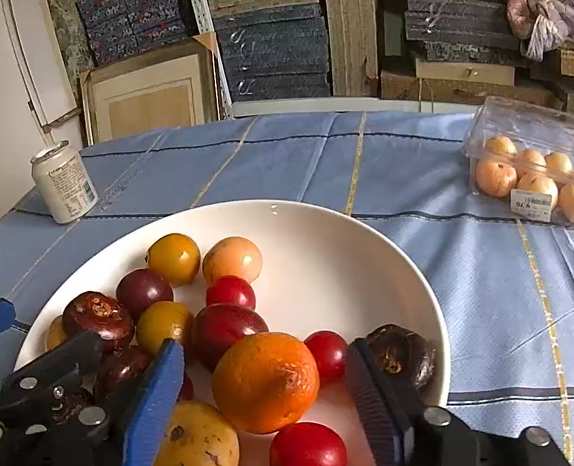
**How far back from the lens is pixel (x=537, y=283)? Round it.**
about 21 cm

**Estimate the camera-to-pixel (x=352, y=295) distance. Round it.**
about 22 cm

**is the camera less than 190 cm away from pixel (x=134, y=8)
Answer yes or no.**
yes

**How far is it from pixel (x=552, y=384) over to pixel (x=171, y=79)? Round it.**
about 133 cm

